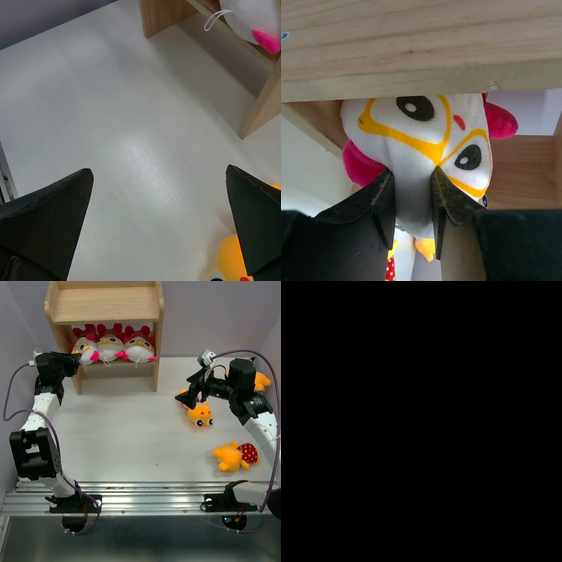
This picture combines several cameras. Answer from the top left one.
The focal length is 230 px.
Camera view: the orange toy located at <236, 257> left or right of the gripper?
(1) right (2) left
(1) right

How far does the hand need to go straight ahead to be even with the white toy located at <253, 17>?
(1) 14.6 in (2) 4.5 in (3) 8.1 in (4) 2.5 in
(3) 8.1 in

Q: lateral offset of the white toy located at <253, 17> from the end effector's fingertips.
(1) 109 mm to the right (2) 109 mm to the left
(1) 109 mm to the right

